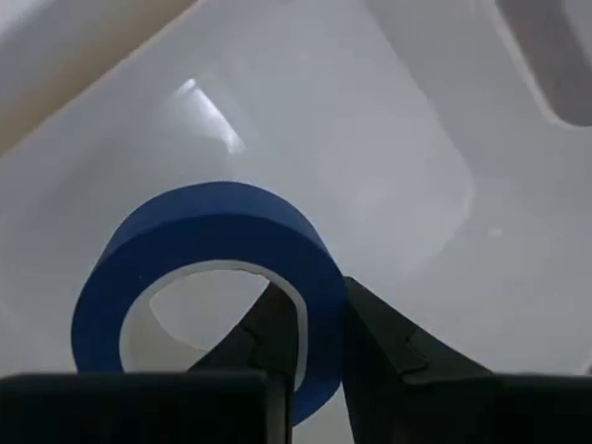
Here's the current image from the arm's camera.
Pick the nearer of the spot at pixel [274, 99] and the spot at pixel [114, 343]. spot at pixel [114, 343]
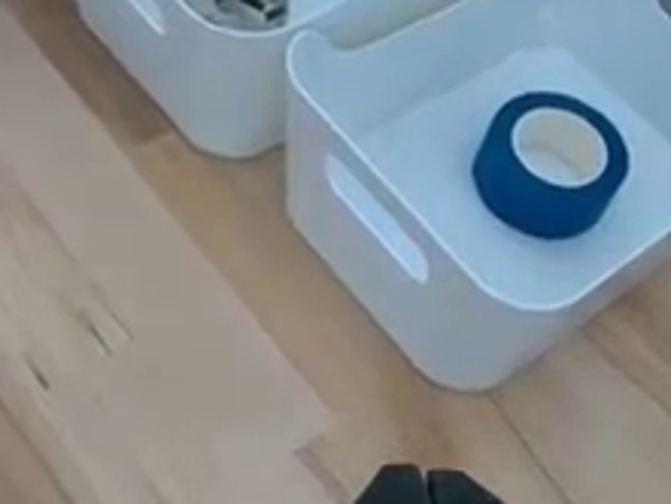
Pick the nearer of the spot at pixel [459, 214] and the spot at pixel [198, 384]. spot at pixel [198, 384]
